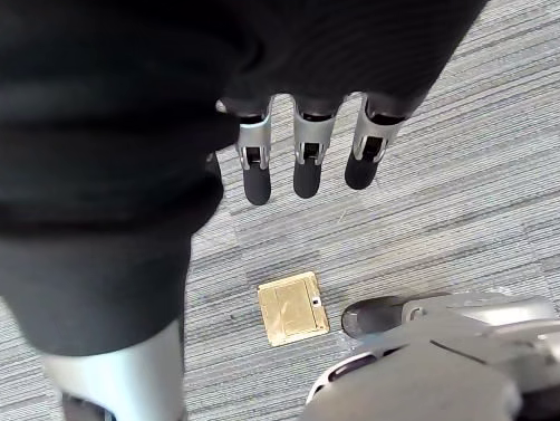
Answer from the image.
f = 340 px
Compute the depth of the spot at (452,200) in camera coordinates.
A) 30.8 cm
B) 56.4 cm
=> B)
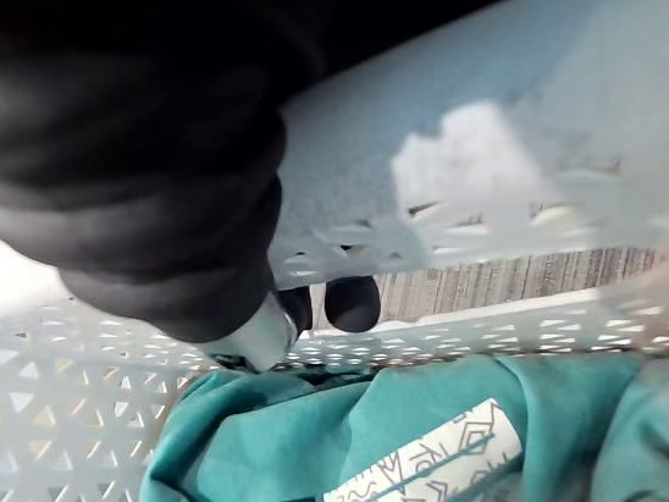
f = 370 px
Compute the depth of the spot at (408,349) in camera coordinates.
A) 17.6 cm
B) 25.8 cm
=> A)
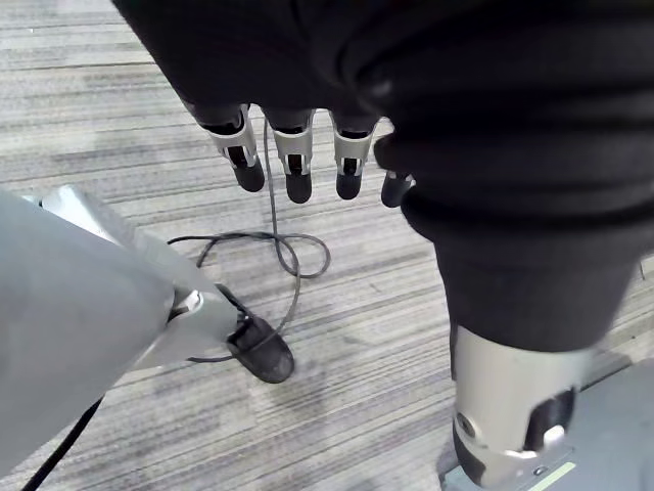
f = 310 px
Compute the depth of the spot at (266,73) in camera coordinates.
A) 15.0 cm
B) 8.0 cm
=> B)
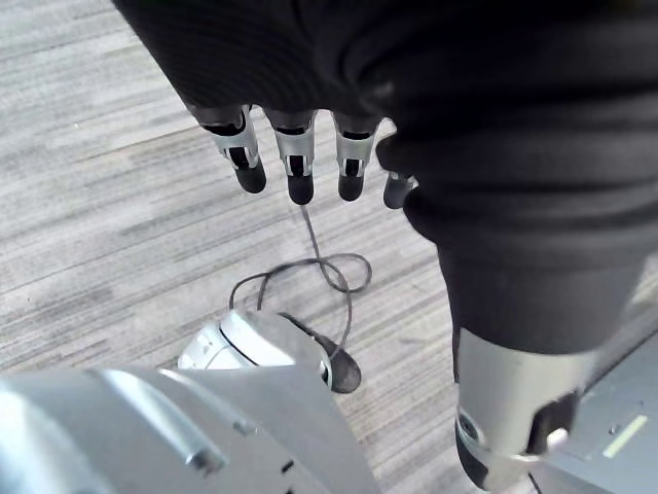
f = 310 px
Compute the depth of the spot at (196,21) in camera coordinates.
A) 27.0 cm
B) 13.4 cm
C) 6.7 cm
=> C)
